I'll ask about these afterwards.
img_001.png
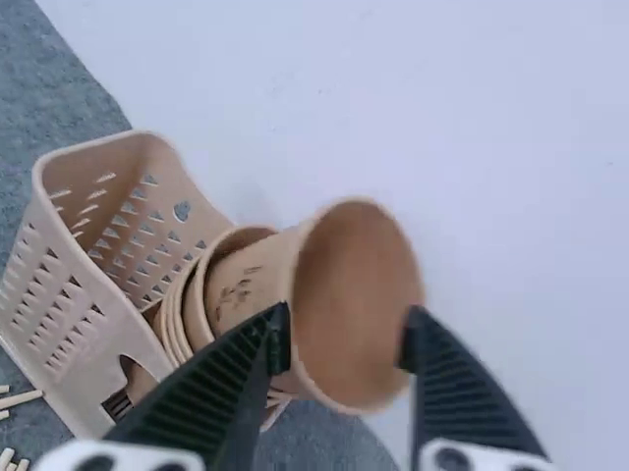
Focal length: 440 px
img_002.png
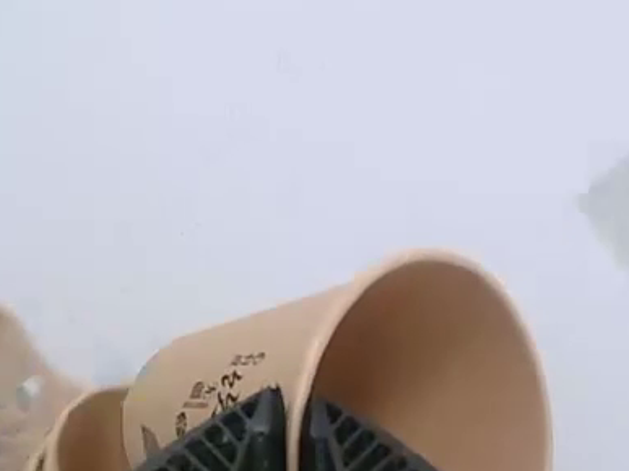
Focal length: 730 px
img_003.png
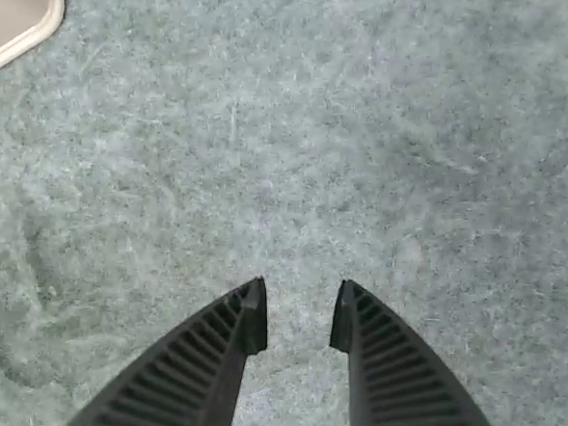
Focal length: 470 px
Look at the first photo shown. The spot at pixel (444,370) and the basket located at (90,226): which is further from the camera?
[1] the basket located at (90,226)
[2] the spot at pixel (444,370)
1
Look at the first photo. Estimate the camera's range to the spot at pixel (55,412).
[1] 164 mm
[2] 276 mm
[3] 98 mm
2
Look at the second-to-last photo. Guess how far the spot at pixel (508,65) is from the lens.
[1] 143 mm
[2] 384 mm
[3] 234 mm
2
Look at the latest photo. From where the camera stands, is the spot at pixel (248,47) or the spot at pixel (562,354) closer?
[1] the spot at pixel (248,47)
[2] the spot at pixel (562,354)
2
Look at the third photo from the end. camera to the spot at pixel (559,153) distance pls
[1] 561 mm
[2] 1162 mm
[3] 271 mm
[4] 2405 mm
3
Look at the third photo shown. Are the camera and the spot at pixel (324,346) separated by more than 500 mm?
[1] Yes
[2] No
2
